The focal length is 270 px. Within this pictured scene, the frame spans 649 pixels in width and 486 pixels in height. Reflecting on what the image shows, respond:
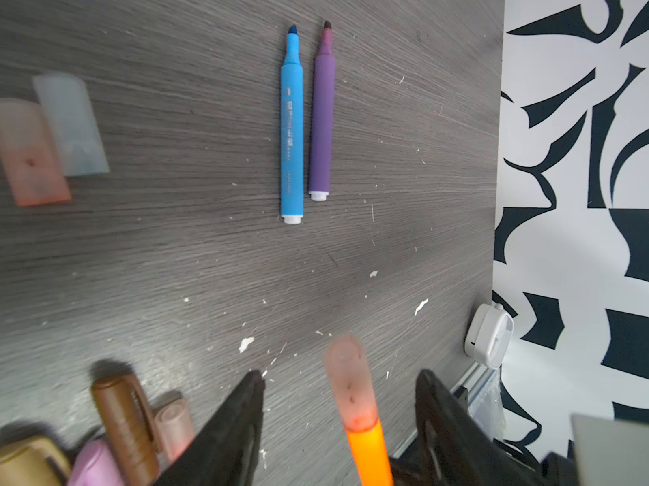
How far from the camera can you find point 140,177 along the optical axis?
139 mm

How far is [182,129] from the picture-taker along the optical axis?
14.9 centimetres

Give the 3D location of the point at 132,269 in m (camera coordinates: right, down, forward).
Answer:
(-0.095, 0.012, 0.141)

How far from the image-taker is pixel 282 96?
0.590ft

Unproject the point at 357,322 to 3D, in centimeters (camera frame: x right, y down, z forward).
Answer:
(3.3, 7.0, 26.2)

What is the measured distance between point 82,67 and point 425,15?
32.6 centimetres

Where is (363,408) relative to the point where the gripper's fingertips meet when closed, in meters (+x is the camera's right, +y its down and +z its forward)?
(0.012, 0.013, 0.012)

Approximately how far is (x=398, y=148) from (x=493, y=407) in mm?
573

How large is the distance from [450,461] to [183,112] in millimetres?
178

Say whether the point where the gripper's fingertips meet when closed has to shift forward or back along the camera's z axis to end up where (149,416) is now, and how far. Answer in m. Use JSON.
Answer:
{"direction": "forward", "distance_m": 0.051}

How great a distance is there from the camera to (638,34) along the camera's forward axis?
38.6 centimetres

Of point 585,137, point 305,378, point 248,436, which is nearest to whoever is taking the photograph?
point 248,436

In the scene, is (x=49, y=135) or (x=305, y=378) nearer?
(x=49, y=135)

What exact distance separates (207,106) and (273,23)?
0.243ft

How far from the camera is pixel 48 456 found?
122 millimetres

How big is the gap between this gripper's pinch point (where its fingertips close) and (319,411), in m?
0.17

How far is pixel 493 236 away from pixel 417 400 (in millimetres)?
513

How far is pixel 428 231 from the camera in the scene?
34.1cm

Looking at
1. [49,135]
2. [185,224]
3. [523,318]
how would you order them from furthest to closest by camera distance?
[523,318] → [185,224] → [49,135]

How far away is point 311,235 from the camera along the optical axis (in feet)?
0.70

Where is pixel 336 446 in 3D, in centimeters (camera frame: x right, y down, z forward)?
(1.2, 17.5, 25.7)

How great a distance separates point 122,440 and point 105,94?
151mm

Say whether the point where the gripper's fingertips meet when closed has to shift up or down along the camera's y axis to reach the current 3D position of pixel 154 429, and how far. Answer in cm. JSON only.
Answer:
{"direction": "down", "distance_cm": 4.3}

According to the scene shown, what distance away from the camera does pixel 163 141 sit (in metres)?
0.14

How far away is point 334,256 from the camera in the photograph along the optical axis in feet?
0.76

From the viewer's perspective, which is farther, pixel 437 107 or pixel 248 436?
pixel 437 107

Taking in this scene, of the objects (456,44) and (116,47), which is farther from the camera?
(456,44)
